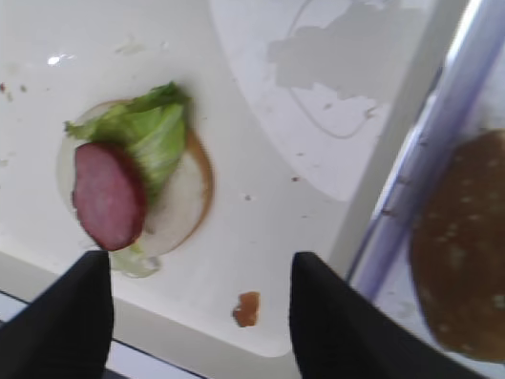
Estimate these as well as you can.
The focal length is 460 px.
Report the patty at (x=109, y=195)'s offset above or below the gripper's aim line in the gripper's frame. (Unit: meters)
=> Down by 0.031 m
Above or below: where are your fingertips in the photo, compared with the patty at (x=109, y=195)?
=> Below
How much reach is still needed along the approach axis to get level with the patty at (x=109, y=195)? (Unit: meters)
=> Approximately 0.116 m
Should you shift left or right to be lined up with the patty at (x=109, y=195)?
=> Left
